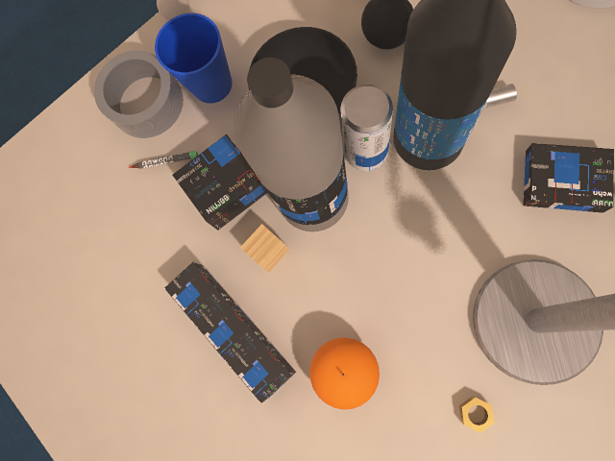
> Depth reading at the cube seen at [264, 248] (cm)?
62.0
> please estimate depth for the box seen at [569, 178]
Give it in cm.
60.8
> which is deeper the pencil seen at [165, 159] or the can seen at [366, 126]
pencil
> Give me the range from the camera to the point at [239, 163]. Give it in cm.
62.8
